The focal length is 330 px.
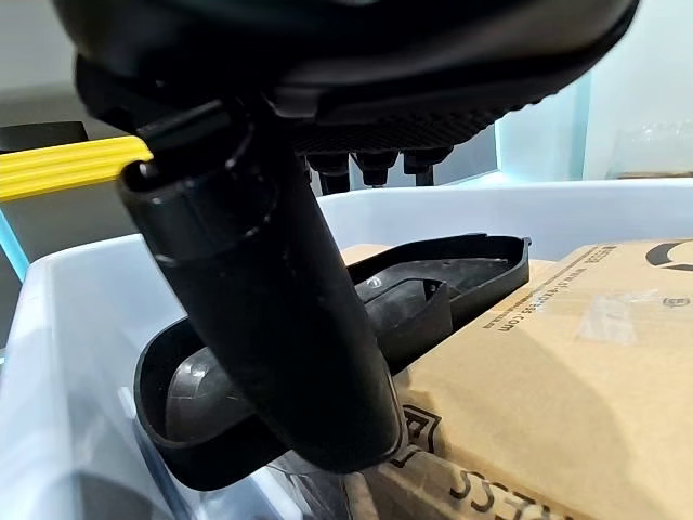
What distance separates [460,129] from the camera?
0.065 meters

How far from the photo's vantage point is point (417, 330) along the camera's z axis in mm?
130

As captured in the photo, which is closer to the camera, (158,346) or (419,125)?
(419,125)

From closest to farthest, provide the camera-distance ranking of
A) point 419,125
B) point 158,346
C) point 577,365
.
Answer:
point 419,125 → point 577,365 → point 158,346

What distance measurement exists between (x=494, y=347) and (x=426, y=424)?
41mm

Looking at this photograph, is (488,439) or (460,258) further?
(460,258)

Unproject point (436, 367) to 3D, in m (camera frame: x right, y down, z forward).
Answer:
(0.031, 0.033, 0.112)

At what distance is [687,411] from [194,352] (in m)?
0.198

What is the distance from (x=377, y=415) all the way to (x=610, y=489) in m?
0.052

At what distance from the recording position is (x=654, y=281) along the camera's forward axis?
0.140m

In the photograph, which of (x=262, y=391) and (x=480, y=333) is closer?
(x=262, y=391)

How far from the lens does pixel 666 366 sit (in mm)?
94

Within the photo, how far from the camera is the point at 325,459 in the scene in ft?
0.237

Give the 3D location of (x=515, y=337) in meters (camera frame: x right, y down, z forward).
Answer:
(0.062, 0.024, 0.119)

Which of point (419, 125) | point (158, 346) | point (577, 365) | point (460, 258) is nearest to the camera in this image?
point (419, 125)

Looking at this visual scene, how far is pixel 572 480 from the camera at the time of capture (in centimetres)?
7.2

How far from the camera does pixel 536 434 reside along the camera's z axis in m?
0.082

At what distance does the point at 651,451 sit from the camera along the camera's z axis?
73mm

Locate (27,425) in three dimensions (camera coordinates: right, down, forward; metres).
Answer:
(-0.103, 0.050, 0.104)

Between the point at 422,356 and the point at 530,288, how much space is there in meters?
0.071

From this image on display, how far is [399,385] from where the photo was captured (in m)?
0.108

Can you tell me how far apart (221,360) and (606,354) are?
113mm

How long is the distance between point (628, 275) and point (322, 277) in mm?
160
